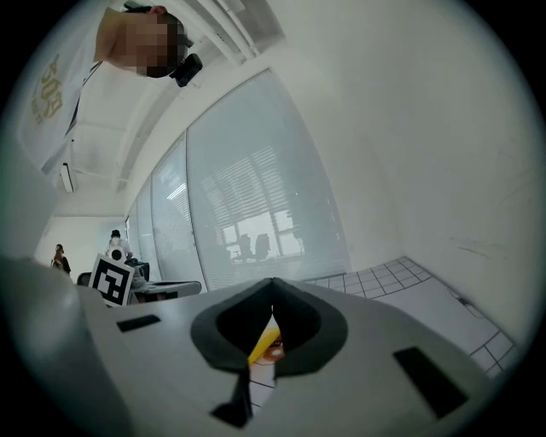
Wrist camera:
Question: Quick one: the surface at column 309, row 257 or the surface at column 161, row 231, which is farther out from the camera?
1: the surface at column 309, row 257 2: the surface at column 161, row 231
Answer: 2

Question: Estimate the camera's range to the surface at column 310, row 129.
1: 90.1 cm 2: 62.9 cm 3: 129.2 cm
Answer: 2

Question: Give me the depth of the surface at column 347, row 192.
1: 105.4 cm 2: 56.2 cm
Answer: 2

